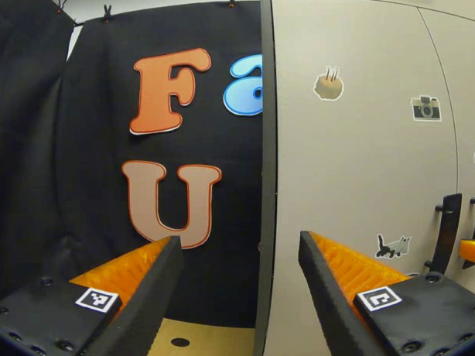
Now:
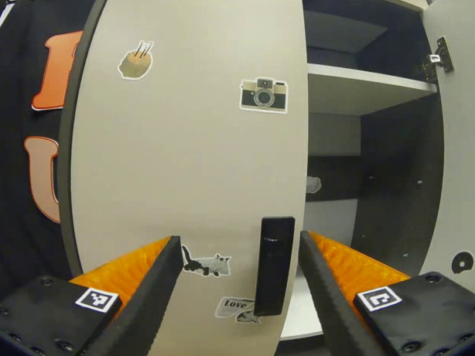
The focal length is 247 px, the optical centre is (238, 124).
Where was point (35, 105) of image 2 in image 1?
[133, 129]
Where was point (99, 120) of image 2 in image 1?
[306, 137]
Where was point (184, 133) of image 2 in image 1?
[382, 143]
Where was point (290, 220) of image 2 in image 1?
[460, 196]
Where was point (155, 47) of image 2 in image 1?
[341, 72]
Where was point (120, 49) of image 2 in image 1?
[309, 73]
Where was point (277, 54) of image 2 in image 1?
[427, 75]
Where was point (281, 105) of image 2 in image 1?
[437, 116]
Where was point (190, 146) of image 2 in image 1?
[387, 153]
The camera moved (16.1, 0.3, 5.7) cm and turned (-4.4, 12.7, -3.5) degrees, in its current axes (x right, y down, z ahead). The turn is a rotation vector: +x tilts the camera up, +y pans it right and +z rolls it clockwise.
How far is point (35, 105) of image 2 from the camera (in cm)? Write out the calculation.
Match in image 1: (133, 129)
Lens distortion: too large to triangulate
Estimated depth ≈ 60.6 cm
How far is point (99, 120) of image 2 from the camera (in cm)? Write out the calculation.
Match in image 1: (306, 137)
Lens distortion: too large to triangulate
Estimated depth ≈ 23.1 cm
